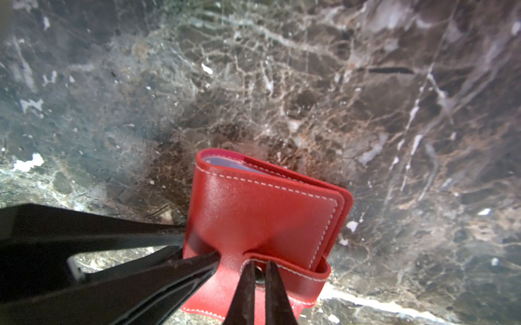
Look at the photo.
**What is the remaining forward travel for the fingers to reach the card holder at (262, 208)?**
about 0.5cm

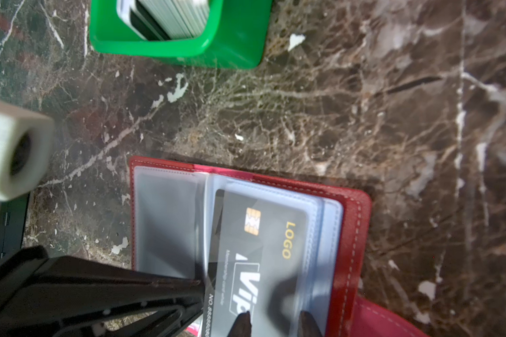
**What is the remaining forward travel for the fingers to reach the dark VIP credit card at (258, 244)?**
about 2.3cm

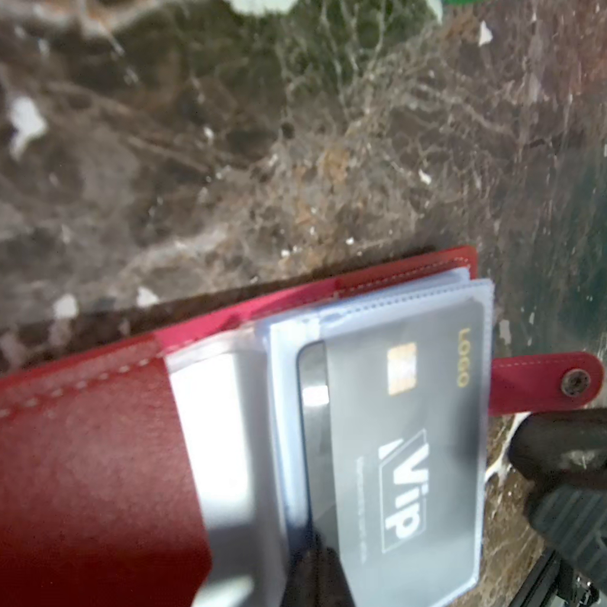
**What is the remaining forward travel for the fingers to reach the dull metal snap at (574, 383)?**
about 6.3cm

